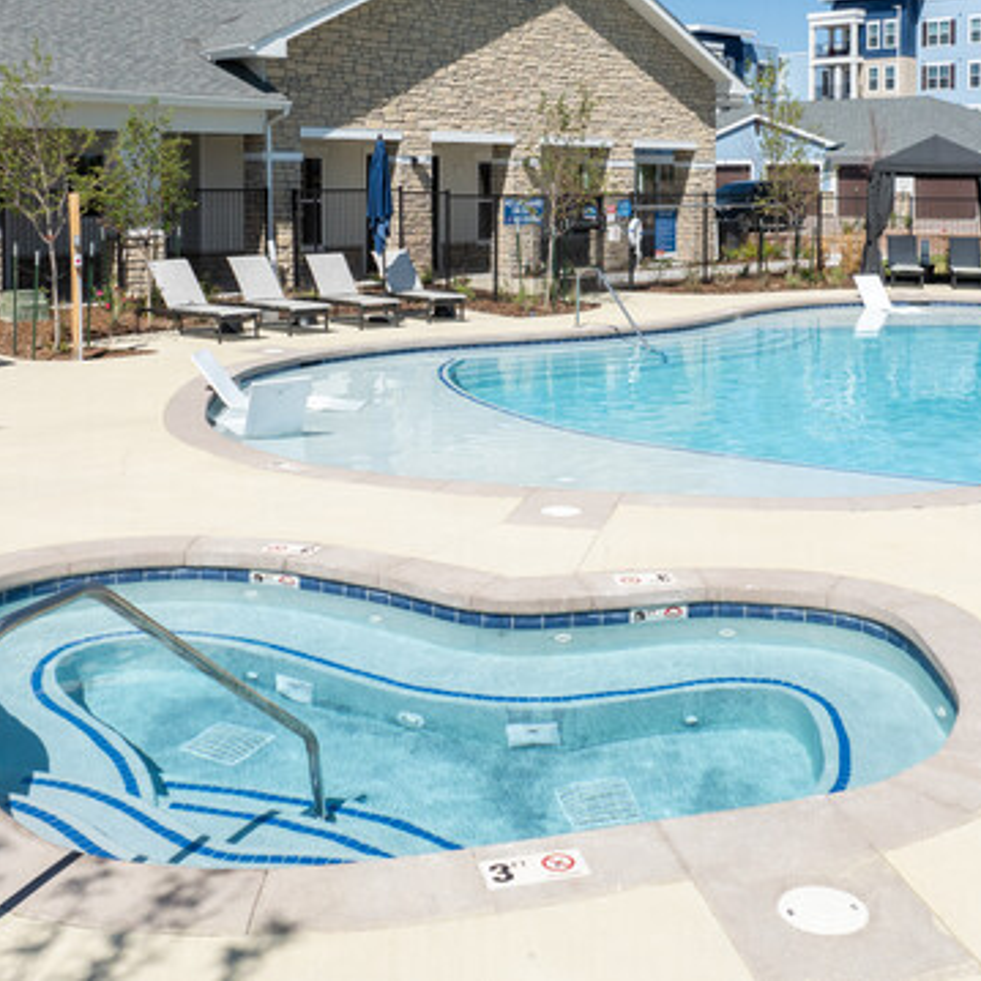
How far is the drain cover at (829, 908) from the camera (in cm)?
432.8
